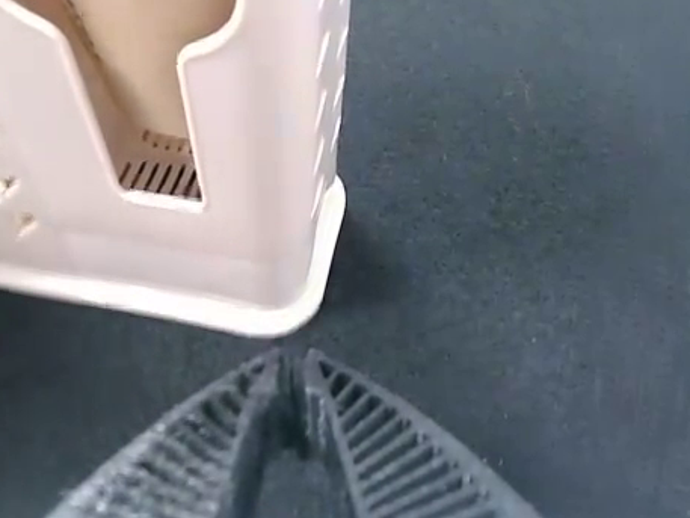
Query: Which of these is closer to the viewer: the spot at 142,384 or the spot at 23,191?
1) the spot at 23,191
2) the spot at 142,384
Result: 1
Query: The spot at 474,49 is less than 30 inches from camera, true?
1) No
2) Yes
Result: 2
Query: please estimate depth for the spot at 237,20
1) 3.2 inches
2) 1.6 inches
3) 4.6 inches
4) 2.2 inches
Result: 3
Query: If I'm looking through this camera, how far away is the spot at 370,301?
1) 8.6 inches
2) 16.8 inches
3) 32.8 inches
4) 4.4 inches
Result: 1
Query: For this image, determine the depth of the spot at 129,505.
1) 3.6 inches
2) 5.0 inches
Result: 1
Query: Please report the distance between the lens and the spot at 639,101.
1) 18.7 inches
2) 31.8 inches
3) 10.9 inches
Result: 3
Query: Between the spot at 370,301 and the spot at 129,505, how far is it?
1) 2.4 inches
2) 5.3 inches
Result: 2
